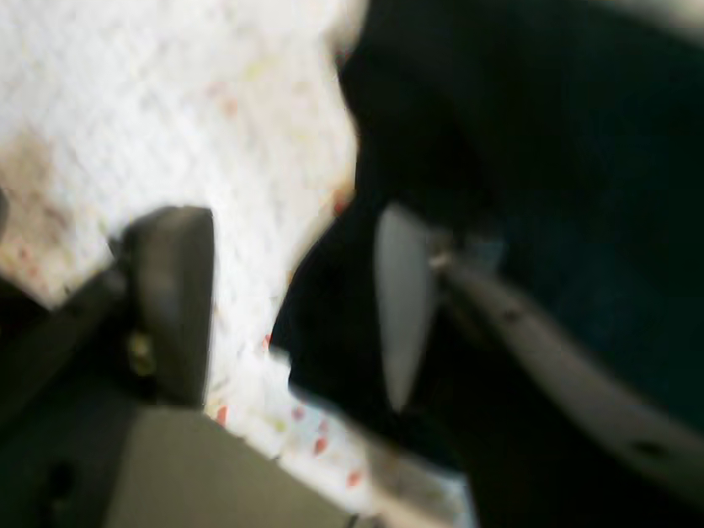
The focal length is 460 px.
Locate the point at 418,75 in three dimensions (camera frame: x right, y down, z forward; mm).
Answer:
(29, -88, 223)

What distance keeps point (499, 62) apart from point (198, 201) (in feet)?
0.604

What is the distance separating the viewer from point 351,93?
23.8 centimetres

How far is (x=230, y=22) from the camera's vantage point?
25.9 cm

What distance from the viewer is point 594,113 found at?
0.200 metres

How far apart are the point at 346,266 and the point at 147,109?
0.171 metres

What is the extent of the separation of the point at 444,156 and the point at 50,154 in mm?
307

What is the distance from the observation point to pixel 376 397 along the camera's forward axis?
10.12 inches

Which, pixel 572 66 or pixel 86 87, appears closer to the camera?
pixel 572 66

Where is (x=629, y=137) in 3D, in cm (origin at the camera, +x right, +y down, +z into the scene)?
(10.7, -4.9, 19.8)

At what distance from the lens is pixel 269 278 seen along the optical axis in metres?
0.274

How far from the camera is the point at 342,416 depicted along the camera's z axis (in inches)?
10.55

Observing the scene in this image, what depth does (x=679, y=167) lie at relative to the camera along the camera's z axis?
0.197 metres

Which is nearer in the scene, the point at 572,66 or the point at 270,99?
the point at 572,66

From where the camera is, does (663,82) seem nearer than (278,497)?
Yes

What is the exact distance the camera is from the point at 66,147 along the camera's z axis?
1.079 feet

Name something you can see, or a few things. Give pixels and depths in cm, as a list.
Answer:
- white cloth (132, 101): 29.6 cm
- t-shirt (594, 184): 18.8 cm

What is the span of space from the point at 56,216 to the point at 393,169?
0.921 ft
